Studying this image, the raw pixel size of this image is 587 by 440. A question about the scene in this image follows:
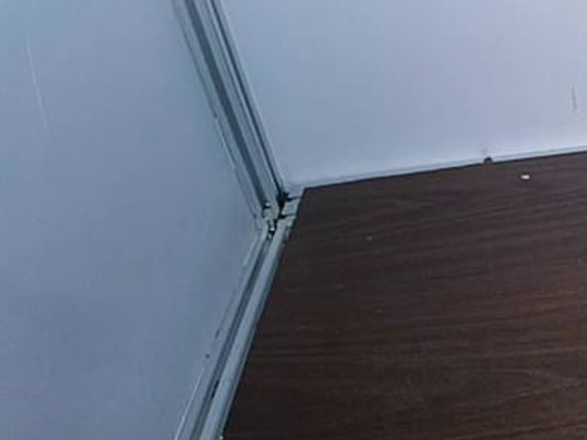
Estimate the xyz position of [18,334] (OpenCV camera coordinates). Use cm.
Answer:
(-13.4, 5.4, 22.0)

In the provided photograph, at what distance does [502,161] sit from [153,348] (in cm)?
32.7

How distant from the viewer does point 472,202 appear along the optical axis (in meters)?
0.387

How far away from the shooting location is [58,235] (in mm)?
260

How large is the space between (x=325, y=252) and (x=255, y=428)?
158mm

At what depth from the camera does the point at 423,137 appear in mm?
468

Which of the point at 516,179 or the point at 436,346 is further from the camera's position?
the point at 516,179

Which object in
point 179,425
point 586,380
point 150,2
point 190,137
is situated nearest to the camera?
point 586,380

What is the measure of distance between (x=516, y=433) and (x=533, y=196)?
21.2cm

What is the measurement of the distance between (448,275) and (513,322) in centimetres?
6.2

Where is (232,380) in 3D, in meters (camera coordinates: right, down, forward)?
(-0.040, 0.101, 0.311)

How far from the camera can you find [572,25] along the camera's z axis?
0.373 m

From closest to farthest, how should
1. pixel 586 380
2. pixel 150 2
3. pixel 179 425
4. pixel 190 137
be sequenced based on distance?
pixel 586 380
pixel 179 425
pixel 150 2
pixel 190 137

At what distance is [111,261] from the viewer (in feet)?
0.984

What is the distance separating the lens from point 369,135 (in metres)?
0.480

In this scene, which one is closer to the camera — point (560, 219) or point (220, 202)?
point (560, 219)

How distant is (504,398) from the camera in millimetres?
238

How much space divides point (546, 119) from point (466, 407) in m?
0.304

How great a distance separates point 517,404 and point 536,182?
0.214m

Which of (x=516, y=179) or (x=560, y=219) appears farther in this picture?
(x=516, y=179)

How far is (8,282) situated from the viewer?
8.67 inches

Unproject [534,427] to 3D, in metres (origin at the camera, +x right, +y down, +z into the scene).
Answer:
(0.117, 0.103, 0.218)

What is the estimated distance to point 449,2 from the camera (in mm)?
391
